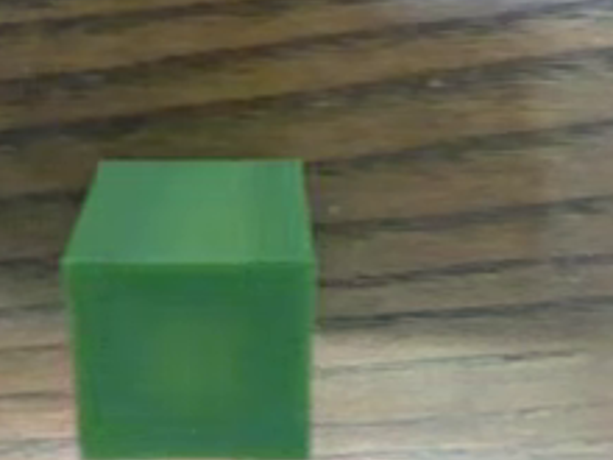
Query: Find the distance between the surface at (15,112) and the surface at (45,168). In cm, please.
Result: about 0.8 centimeters
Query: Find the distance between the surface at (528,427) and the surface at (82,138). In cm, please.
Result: about 7.7 centimeters
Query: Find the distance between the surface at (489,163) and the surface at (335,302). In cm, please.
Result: about 2.8 centimeters
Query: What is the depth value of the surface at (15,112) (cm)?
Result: about 11.1 centimeters
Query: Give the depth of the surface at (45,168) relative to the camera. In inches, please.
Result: about 4.5 inches
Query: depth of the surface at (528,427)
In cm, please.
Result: about 13.8 centimeters
